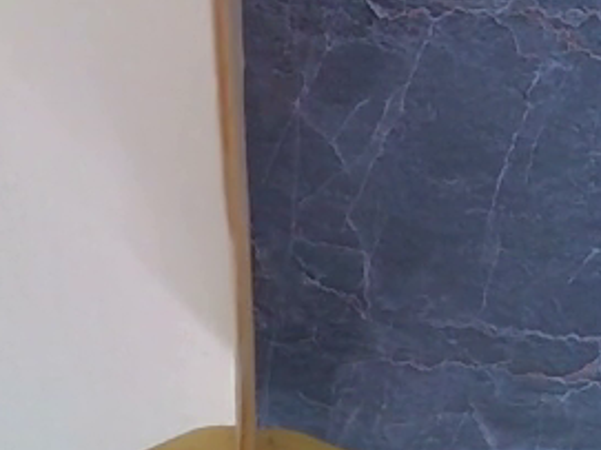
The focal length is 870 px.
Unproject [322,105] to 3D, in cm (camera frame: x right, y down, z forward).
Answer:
(0.4, -2.2, 15.5)

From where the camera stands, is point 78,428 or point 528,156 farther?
point 78,428

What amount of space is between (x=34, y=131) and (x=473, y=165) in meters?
0.081

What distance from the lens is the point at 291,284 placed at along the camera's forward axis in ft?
0.559

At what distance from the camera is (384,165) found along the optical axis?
0.527ft

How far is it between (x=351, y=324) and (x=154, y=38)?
0.224 ft

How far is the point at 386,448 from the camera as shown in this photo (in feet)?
0.623

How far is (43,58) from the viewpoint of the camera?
15.0 centimetres

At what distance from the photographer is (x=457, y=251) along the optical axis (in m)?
0.170

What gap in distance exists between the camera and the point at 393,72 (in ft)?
0.501

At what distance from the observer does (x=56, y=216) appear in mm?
163

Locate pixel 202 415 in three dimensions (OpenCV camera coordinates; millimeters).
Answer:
(-20, 38, 178)

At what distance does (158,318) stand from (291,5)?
0.221 feet

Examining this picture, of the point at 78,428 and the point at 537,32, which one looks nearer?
the point at 537,32

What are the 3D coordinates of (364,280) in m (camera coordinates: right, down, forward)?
(0.012, 0.010, 0.171)

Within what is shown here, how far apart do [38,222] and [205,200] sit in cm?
3.2

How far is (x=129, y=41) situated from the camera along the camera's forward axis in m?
0.150

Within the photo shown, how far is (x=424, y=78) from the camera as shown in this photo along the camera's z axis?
0.504 ft

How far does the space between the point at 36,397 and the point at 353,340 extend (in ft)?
0.218

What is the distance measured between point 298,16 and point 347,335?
0.065m

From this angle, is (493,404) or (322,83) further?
(493,404)
